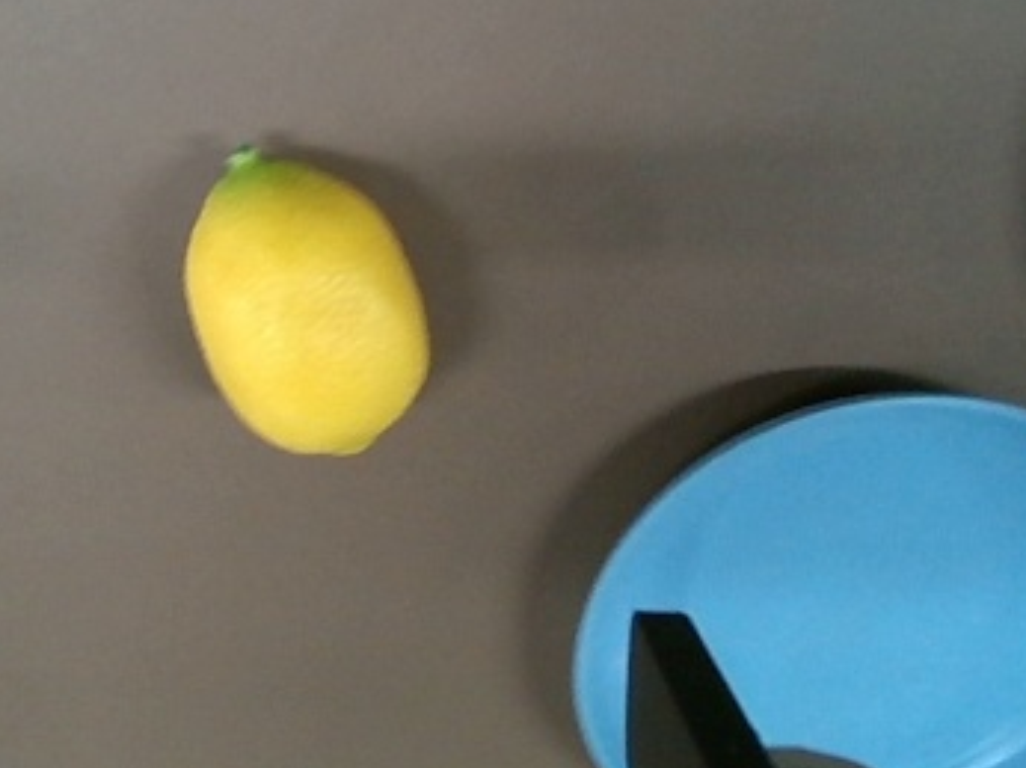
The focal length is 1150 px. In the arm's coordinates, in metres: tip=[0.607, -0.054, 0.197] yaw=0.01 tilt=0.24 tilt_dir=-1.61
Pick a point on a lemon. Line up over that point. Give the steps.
Lemon: pixel (306, 306)
Spot straight below the gripper: (331, 282)
Gap right in the picture ≈ -0.006 m
Gap up in the picture ≈ -0.006 m
Picture right, in the arm's axes = (cos(yaw), sin(yaw)) = (cos(0.01), sin(0.01)) = (1.000, 0.010)
Picture up, in the arm's axes = (-sin(yaw), cos(yaw)) = (-0.010, 1.000)
Move = gap right * picture right + gap up * picture up = -0.006 * (1.000, 0.010) + (-0.006) * (-0.010, 1.000) = (-0.006, -0.006) m
Goal = tip + move = (0.607, -0.054) + (-0.006, -0.006) = (0.601, -0.060) m
Distance to move = sqrt((-0.006)^2 + (-0.006)^2) = 0.008 m
Lined up to begin with (within 0.02 m)? 0.008 < 0.02, so yes
